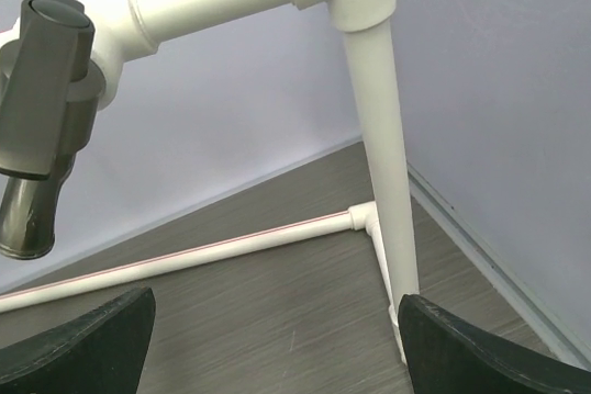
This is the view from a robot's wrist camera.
Looking down the gripper's axis, the fingertips are behind the faucet by 17 mm.
I need to move sideways to line up with the faucet, and the move is 55 mm left.
